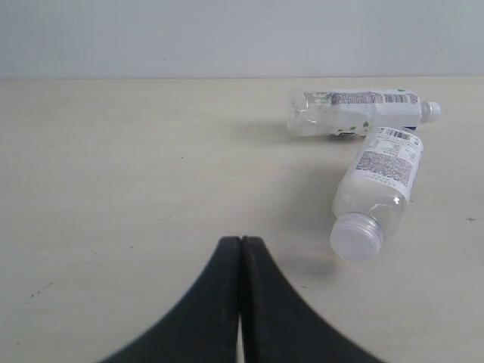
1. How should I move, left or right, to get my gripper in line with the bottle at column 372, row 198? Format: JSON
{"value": "right"}
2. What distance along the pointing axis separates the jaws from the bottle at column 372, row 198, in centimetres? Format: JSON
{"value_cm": 19.6}
